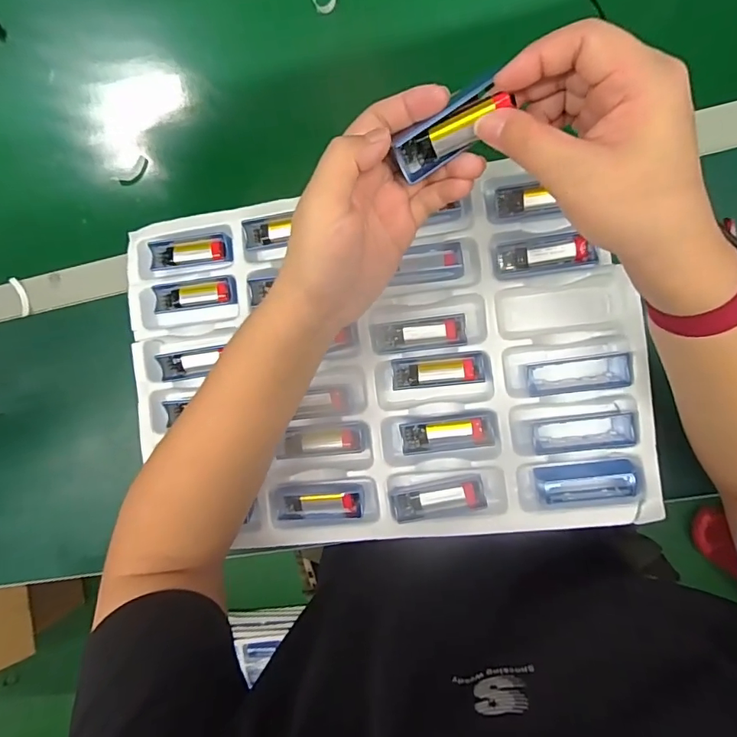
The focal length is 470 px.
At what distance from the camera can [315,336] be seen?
1.009 feet

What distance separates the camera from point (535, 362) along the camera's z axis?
1.359 ft

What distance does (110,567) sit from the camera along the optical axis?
34.5 cm

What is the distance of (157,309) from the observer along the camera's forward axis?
456mm

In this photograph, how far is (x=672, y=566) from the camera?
0.55m

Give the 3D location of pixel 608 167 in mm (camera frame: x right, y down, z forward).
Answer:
(119, -99, 233)

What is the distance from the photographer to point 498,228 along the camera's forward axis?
40.2 centimetres

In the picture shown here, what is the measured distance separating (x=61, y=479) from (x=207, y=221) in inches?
16.74

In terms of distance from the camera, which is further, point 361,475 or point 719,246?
point 361,475

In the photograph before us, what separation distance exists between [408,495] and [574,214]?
26.7 centimetres

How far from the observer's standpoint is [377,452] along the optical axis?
1.377 feet

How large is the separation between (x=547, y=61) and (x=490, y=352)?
21.8 centimetres

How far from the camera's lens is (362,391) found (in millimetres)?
425

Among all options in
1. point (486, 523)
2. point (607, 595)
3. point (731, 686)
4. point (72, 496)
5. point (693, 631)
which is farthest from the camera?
point (72, 496)

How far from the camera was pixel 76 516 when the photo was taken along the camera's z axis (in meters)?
0.63

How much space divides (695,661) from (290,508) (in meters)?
0.31

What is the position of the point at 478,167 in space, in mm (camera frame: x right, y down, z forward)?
(65, -119, 281)

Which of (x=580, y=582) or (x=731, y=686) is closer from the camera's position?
(x=731, y=686)

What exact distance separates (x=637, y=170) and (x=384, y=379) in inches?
10.30

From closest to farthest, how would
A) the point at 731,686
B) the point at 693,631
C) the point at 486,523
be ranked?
the point at 731,686
the point at 693,631
the point at 486,523

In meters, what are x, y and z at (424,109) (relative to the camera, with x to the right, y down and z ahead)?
(0.032, -0.149, 0.273)

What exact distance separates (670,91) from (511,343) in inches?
8.39

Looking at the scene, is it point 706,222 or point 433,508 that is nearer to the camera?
point 706,222
